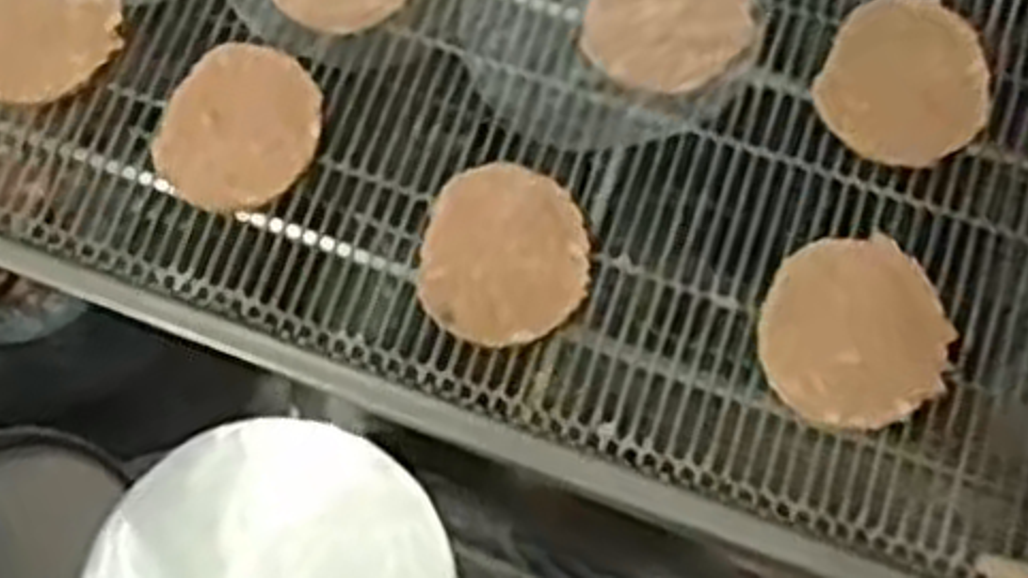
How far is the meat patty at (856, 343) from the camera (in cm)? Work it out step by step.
Edges: (756, 333), (957, 333)
Physical size ≈ 7.5 cm
Size in pixels = 957 − 756 = 201 px
Focal length ≈ 1550 px
Depth = focal length × physical size ÷ size in pixels = 1550 × 7.5 ÷ 201 = 57.8 cm
